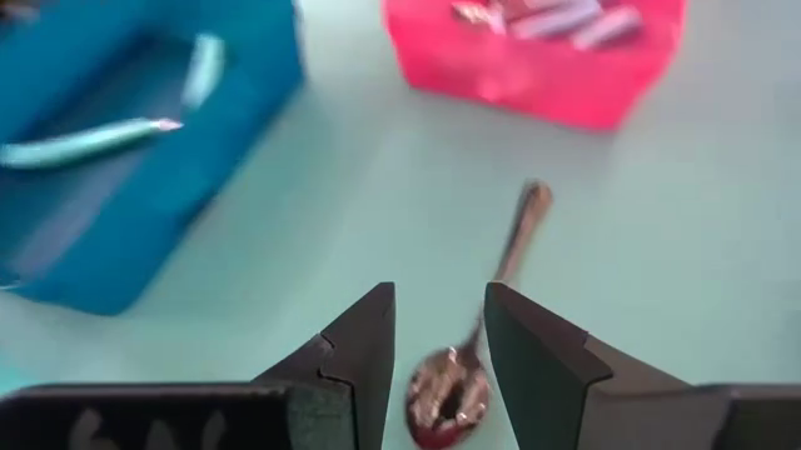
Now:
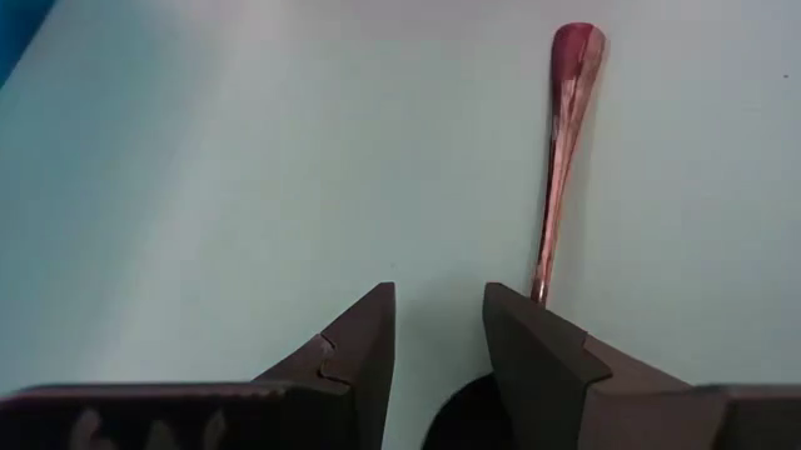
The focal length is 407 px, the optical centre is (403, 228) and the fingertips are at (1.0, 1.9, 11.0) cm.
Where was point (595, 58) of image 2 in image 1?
[543, 206]
